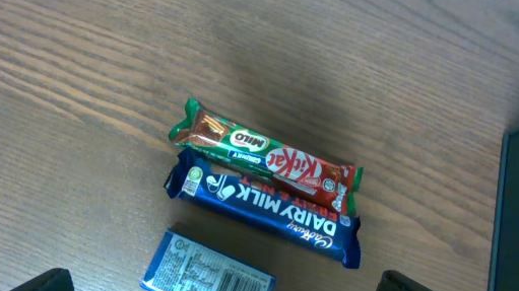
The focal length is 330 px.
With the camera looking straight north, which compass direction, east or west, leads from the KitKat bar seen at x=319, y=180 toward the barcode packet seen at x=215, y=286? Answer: west
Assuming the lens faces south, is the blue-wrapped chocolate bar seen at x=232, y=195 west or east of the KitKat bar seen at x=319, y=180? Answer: east
